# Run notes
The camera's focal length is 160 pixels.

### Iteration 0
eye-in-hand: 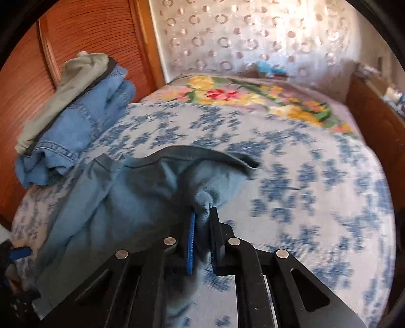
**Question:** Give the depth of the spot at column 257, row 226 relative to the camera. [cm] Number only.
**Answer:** 11.0

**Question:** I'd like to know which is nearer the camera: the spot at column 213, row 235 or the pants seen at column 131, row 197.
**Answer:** spot at column 213, row 235

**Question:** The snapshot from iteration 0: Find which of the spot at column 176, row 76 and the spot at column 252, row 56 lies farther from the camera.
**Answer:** spot at column 176, row 76


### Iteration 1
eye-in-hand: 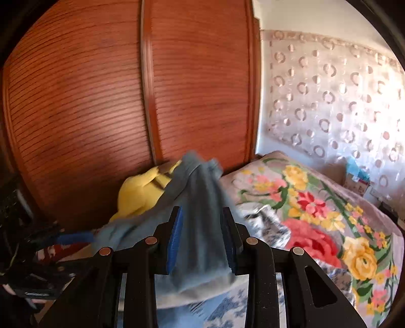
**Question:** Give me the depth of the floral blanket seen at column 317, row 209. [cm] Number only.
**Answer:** 63.6

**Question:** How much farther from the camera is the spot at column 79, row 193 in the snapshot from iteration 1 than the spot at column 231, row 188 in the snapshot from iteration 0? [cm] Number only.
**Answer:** 53.0

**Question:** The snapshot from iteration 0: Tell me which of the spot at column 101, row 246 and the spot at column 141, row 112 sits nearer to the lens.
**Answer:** spot at column 101, row 246

